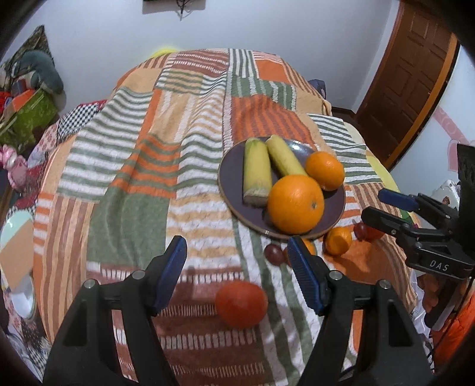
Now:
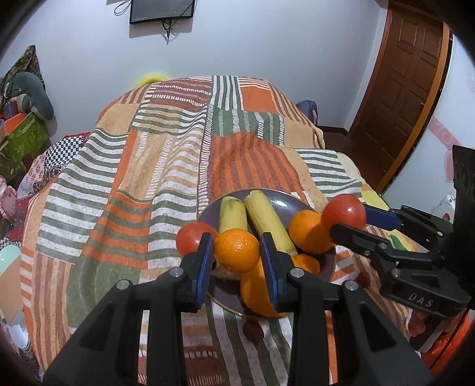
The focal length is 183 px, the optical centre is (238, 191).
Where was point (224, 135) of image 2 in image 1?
[243, 96]
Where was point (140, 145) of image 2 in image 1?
[165, 102]
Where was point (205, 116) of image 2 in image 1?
[225, 80]
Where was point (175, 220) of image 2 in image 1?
[203, 157]
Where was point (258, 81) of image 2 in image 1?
[271, 56]
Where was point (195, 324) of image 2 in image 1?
[224, 244]
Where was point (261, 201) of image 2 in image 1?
[280, 143]
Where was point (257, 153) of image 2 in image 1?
[273, 113]
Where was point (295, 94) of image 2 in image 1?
[304, 73]
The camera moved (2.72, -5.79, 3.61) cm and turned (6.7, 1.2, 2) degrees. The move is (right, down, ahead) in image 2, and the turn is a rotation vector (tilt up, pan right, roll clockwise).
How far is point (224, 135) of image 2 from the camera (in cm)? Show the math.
Match in image 1: (243, 96)
Lens distortion: too large to triangulate
Estimated depth ≈ 40.1 cm
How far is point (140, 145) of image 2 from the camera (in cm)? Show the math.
Match in image 1: (165, 102)
Lens distortion: too large to triangulate
Estimated depth ≈ 34.5 cm
